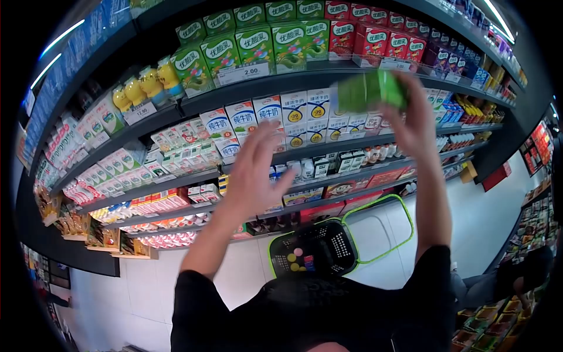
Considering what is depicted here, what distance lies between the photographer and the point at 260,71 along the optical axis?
0.307 metres

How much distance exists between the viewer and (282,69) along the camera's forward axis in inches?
12.55

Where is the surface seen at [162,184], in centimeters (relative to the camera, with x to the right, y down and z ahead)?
(-51.7, 2.2, 60.1)

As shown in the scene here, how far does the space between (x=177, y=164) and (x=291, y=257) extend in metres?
1.034

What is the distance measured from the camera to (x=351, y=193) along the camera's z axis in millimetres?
1050

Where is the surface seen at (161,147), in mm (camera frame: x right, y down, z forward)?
(-399, -101, 453)

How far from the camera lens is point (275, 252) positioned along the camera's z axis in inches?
41.87

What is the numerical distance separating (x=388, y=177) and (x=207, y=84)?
1.068 m

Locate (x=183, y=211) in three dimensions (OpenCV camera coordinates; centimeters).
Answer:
(-55.3, 16.5, 81.5)

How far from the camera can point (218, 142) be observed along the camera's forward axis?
1.532 ft

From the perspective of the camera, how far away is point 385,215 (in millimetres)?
1391

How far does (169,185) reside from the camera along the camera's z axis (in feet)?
2.080

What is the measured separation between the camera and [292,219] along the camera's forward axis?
1.171 m

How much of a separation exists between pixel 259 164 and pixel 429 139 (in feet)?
0.799

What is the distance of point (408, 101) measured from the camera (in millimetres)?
190
